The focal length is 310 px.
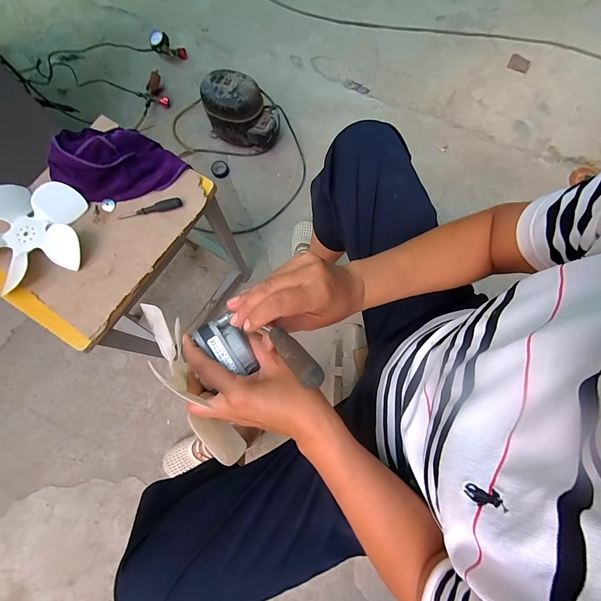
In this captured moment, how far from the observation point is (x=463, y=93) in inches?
41.69

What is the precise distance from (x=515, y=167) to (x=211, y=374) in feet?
3.864

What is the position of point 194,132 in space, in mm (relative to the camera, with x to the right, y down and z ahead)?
(-359, -572, 1066)

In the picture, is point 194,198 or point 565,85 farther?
point 565,85

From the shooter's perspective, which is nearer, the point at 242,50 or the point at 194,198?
the point at 194,198

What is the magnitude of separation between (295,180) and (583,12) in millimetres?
1173

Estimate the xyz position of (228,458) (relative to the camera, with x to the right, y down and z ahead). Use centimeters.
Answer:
(-7.1, 15.5, 30.7)

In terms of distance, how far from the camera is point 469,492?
0.208 m

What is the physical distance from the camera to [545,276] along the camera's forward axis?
243 mm

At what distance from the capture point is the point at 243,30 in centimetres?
112.6

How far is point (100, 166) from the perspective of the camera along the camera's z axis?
0.476 metres

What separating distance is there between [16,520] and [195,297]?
696mm

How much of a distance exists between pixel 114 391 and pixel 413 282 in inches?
33.61

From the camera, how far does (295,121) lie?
1045 millimetres

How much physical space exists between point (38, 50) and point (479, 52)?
1543 millimetres

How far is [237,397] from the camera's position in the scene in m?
0.286

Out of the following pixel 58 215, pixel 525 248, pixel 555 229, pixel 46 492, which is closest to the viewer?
pixel 555 229

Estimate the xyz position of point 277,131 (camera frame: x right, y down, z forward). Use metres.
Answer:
(-0.071, -0.525, 0.972)

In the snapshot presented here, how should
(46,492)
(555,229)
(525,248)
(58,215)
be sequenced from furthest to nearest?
(46,492)
(58,215)
(525,248)
(555,229)

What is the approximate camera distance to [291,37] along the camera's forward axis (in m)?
1.133

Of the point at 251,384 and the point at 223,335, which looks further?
the point at 223,335

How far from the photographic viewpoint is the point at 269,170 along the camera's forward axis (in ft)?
3.368

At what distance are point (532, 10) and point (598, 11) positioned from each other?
21.9cm
